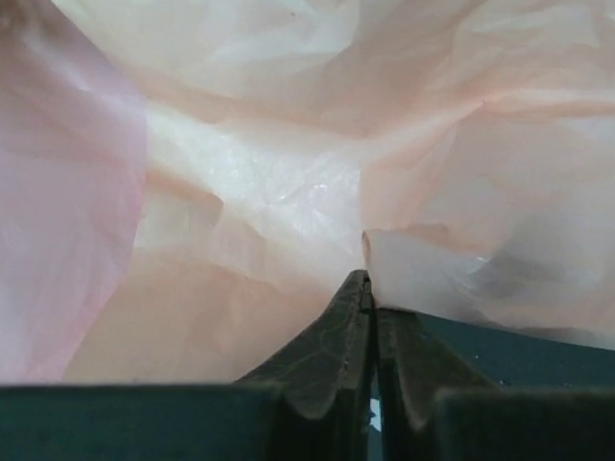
With the spot at (x=578, y=53) set to zero depth, the spot at (x=385, y=203) sits at 3 cm.
With the spot at (x=439, y=77) set to zero depth, the spot at (x=195, y=195) sits at 5 cm.
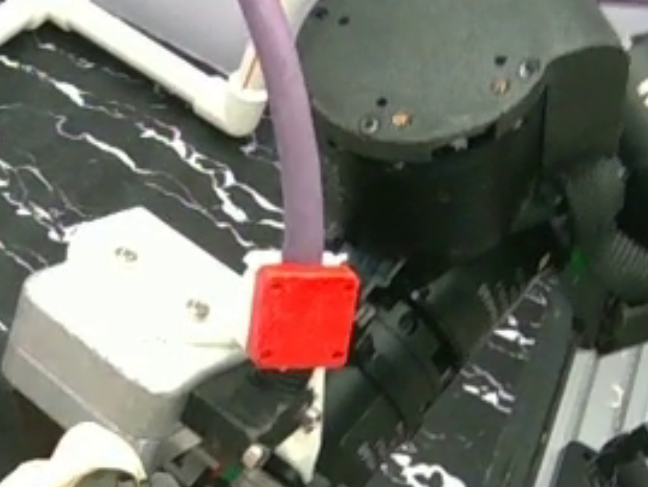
With the spot at (x=338, y=271) set to zero depth, the spot at (x=478, y=473) sits at 52 cm.
With the spot at (x=256, y=370) set to zero depth, the spot at (x=20, y=37) sits at 64 cm.
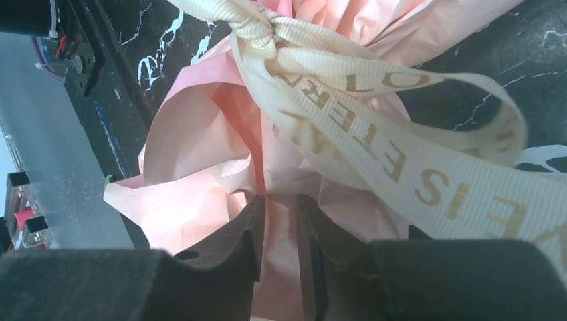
With the spot at (x=162, y=307) set to zero depth, the spot at (x=9, y=223) sits at 71 cm.
With the spot at (x=258, y=262) set to zero depth, the spot at (x=231, y=206) sits at 3 cm.
